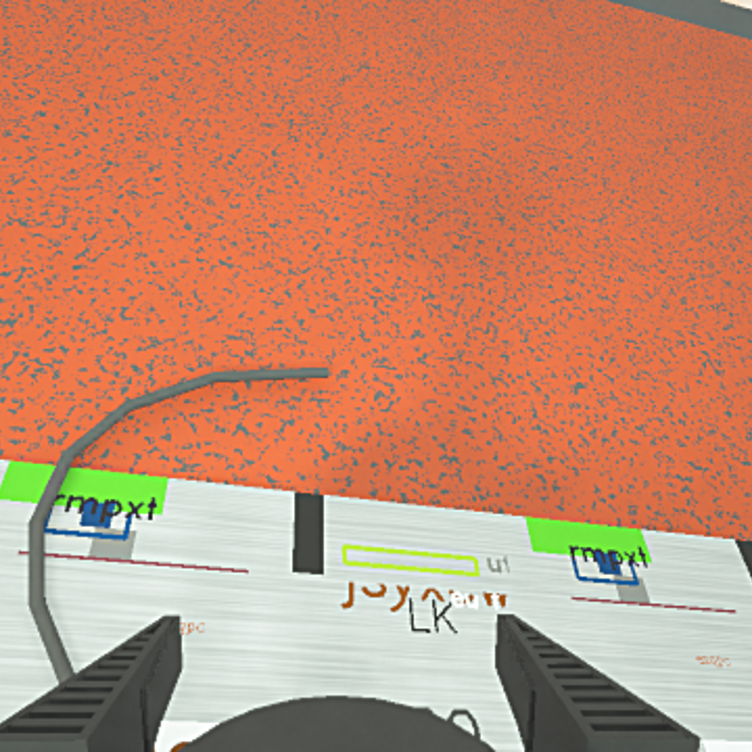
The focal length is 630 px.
Input: Measure the sideways offset of the spot at pixel (648, 646) from the jaws.
Output: Right: 12 centimeters
Input: remaining end effector advance to the spot at pixel (648, 646)?
Output: 7 centimeters
Input: in the cam frame, jaws up or down toward the spot at pixel (648, 646)
Output: Down
